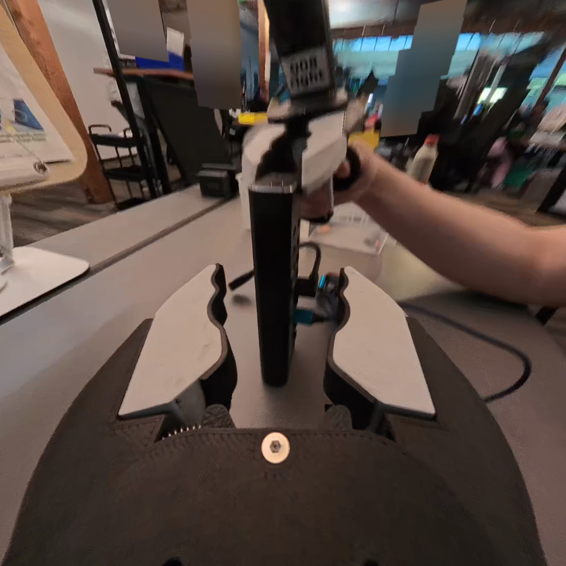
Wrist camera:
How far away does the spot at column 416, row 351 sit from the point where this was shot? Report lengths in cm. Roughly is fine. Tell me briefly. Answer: 8 centimetres.
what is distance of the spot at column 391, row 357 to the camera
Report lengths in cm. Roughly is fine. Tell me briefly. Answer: Roughly 7 centimetres from the viewpoint.
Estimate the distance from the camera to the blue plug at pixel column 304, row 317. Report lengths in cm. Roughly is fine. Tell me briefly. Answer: It's roughly 18 centimetres from the lens.
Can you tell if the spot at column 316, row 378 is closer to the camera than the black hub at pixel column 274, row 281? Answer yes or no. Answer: No
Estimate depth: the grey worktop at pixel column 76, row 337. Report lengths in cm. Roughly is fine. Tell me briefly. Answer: Depth: 25 centimetres.
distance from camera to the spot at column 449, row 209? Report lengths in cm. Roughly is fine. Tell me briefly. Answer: 28 centimetres.
